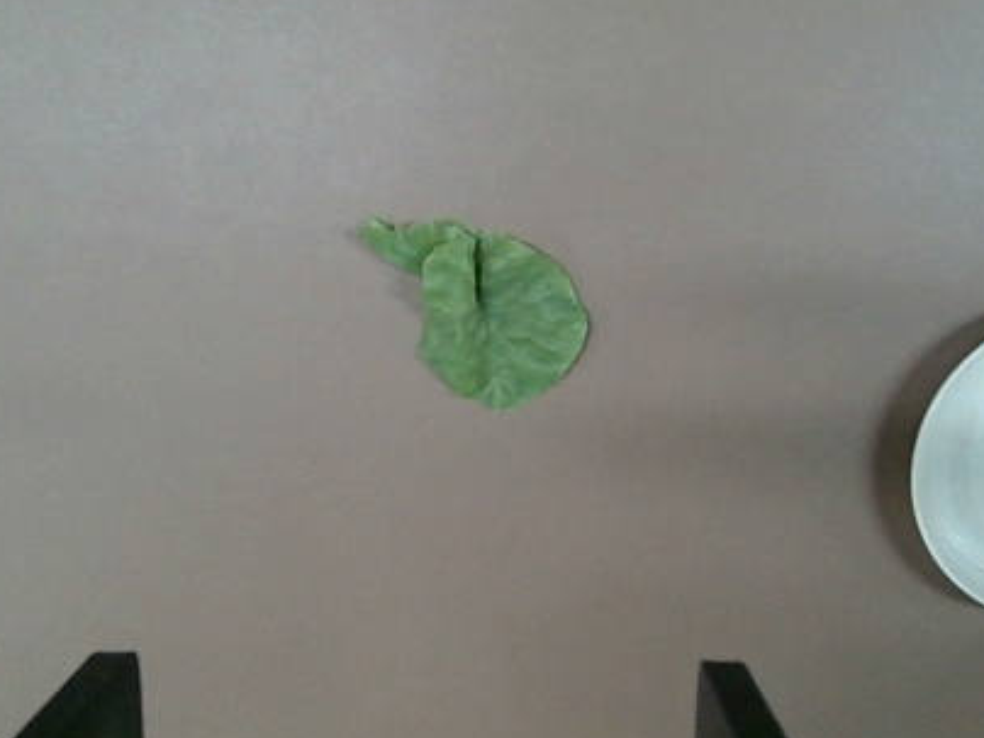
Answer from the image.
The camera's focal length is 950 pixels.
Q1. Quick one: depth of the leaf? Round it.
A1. 57 cm

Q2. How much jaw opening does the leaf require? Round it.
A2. 9 cm

